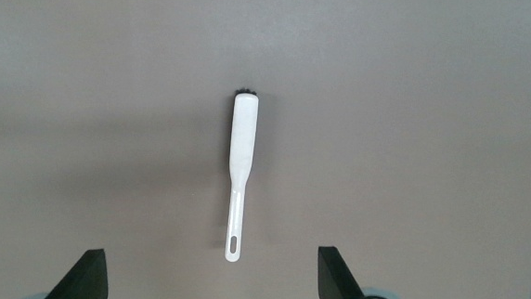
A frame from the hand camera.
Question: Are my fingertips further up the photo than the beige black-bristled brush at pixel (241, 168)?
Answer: No.

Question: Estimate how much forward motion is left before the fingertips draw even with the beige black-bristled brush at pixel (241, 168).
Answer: Around 17.1 in to go.

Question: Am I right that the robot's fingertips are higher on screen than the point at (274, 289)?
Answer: Yes.

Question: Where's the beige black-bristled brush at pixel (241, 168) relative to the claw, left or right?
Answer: right

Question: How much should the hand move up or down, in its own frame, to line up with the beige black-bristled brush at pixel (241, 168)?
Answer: The gripper should go 2.6 in down.

